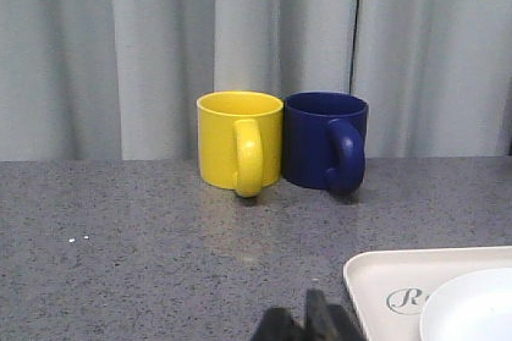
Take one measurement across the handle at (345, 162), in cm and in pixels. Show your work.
True size: about 7.2 cm
Opposite edges: (344, 194), (347, 122)
Apparent size = sqrt((347 - 344)^2 + (194 - 122)^2) = 72 px
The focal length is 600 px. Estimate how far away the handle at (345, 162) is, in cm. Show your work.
Depth = focal length * true size / apparent size = 600 * 7.2 / 72 = 60.0 cm
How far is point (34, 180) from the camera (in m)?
0.62
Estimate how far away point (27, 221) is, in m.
0.54
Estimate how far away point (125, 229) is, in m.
0.53
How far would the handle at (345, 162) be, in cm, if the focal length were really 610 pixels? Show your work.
Depth = focal length * true size / apparent size = 610 * 7.2 / 72 = 61.0 cm
